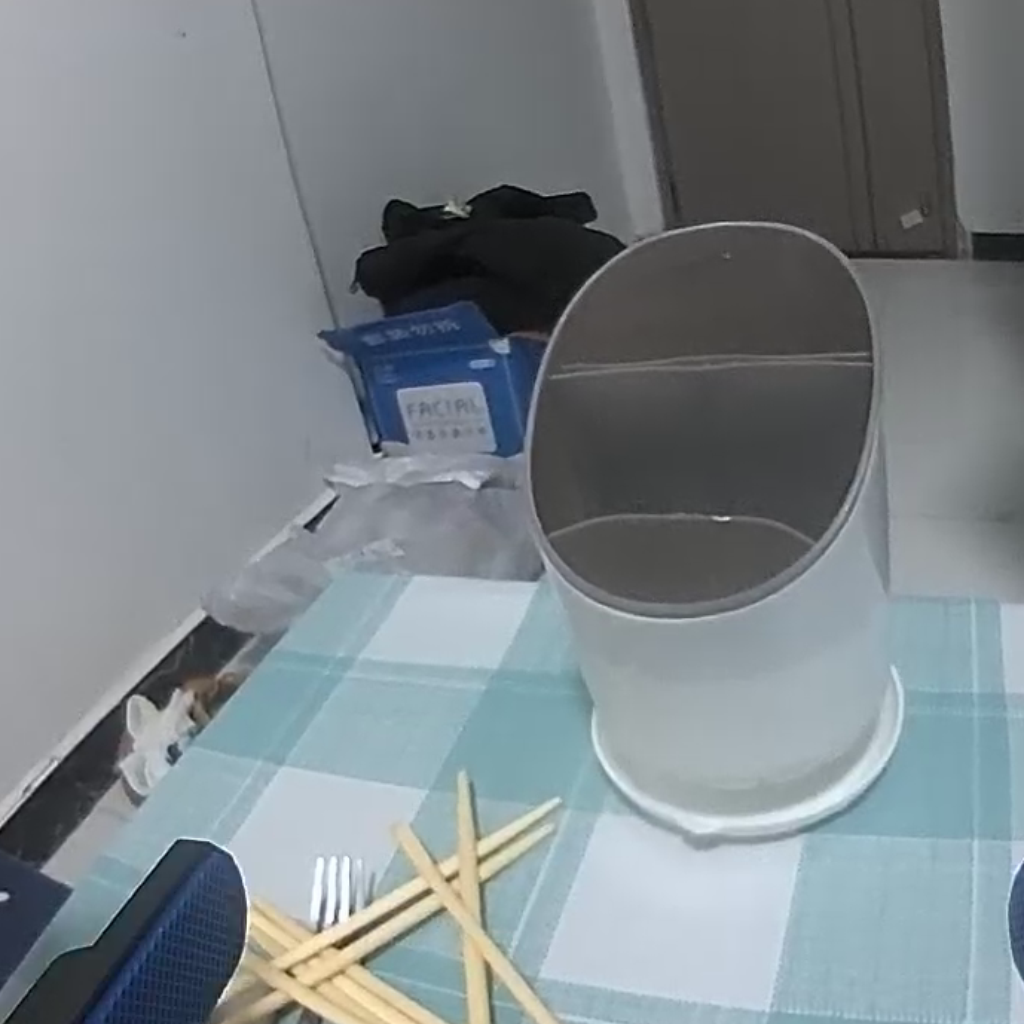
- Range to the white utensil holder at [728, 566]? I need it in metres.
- 0.254 m.
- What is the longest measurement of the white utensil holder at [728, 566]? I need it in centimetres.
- 20.4 cm.
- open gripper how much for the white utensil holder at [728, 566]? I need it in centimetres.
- 10.1 cm.
